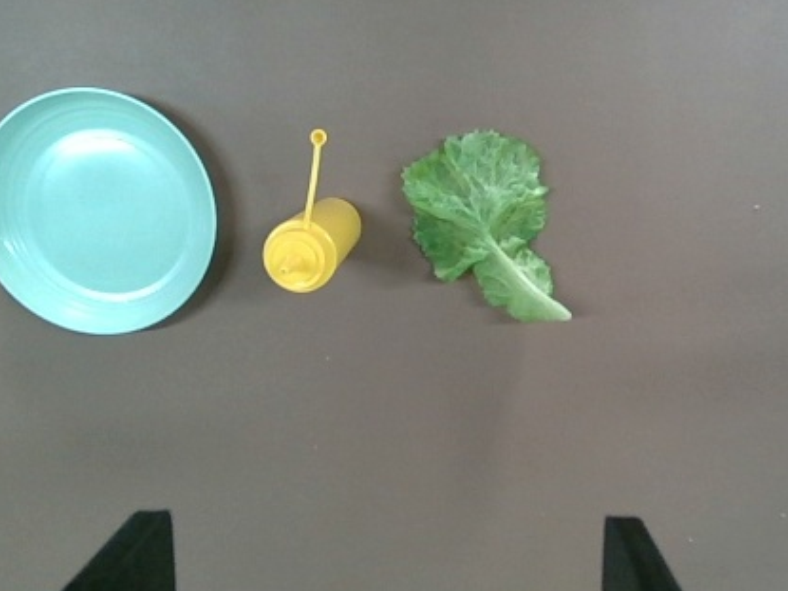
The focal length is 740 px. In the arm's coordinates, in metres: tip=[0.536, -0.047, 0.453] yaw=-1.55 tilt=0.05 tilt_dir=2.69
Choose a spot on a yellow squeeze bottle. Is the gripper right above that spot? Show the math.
Yellow squeeze bottle: at (310, 244)
Spot straight below the gripper: (437, 250)
Offset right in the image: about -0.077 m
Offset up in the image: about 0.025 m
Image right, in the arm's axes = (cos(yaw), sin(yaw)) = (cos(-1.55), sin(-1.55)) = (0.021, -1.000)
Image up, in the arm's axes = (-sin(yaw), cos(yaw)) = (1.000, 0.021)
Move = offset right * image right + offset up * image up = -0.077 * (0.021, -1.000) + 0.025 * (1.000, 0.021) = (0.023, 0.078) m
New position = tip + move = (0.536, -0.047) + (0.023, 0.078) = (0.559, 0.031) m
Length of the move = sqrt(0.023^2 + 0.078^2) = 0.081 m
Lined up (within 0.02 m)? 0.081 >= 0.02, so no
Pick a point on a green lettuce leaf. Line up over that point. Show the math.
Green lettuce leaf: at (473, 190)
Spot straight below the gripper: (437, 250)
Offset right in the image: about 0.030 m
Offset up in the image: about 0.049 m
Image right, in the arm's axes = (cos(yaw), sin(yaw)) = (cos(-1.55), sin(-1.55)) = (0.021, -1.000)
Image up, in the arm's axes = (-sin(yaw), cos(yaw)) = (1.000, 0.021)
Move = offset right * image right + offset up * image up = 0.030 * (0.021, -1.000) + 0.049 * (1.000, 0.021) = (0.050, -0.029) m
New position = tip + move = (0.536, -0.047) + (0.050, -0.029) = (0.586, -0.076) m
Length of the move = sqrt(0.050^2 + (-0.029)^2) = 0.058 m
Lined up already (within 0.02 m)? 0.058 >= 0.02, so no
